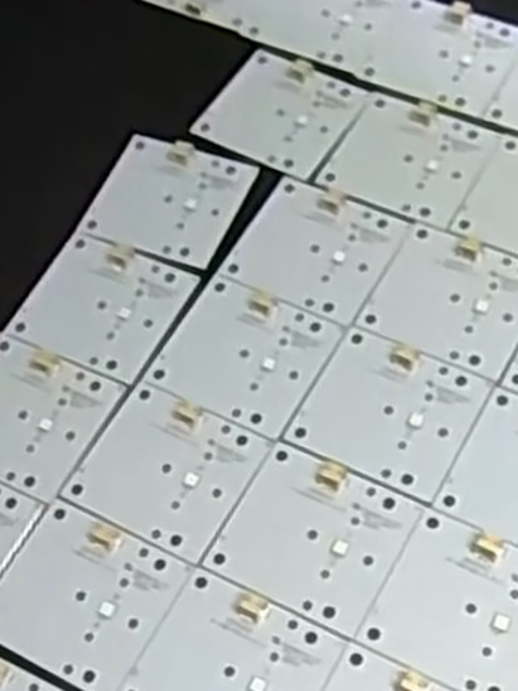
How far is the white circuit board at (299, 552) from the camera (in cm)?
30.7
